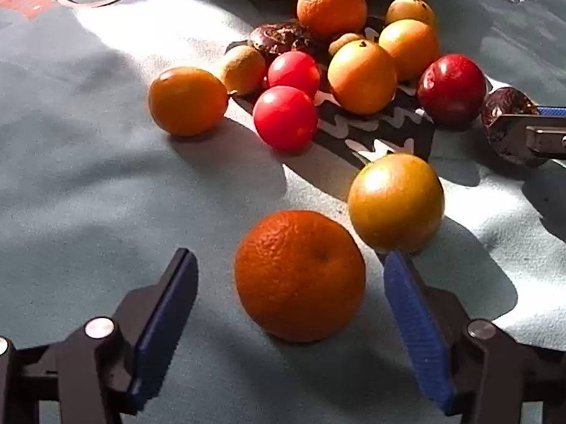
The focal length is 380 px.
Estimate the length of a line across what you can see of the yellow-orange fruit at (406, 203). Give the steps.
Actual span: about 3.7 cm
Opposite edges: (347, 203), (444, 203)
Span in the image = 444 - 347 = 97 px
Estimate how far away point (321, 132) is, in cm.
19.5
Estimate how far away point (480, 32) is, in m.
0.277
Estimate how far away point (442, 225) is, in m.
0.158
